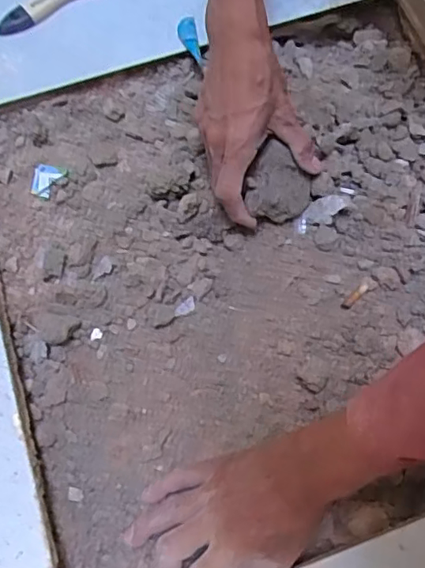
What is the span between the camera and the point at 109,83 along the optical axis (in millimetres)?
630

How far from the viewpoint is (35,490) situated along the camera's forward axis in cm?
47.3

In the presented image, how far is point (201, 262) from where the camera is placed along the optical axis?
22.40 inches

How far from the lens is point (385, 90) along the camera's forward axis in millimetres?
621

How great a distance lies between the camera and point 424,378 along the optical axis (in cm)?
35.5

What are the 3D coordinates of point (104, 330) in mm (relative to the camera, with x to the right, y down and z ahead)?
(-103, 44, 558)

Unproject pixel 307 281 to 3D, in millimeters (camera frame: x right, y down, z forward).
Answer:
(95, -3, 561)

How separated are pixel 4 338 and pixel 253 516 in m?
0.27

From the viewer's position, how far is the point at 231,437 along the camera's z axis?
1.686 ft

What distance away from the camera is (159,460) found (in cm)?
51.0

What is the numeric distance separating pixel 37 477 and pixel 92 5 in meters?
0.49

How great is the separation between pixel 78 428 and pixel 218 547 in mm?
168

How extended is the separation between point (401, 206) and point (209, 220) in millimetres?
193

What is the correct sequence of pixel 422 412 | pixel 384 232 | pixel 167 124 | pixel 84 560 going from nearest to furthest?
pixel 422 412 < pixel 84 560 < pixel 384 232 < pixel 167 124

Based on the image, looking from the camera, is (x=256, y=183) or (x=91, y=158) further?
(x=91, y=158)

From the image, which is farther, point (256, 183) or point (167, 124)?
point (167, 124)

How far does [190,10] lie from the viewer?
0.64 m

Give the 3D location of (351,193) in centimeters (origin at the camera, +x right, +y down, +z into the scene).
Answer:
(14.3, -9.3, 57.9)

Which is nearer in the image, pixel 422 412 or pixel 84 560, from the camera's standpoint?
pixel 422 412

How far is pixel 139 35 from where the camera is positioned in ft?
2.07

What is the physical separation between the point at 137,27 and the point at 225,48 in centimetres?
17.9

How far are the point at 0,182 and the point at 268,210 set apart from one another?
280 mm

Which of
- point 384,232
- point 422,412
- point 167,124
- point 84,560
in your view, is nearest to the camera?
point 422,412
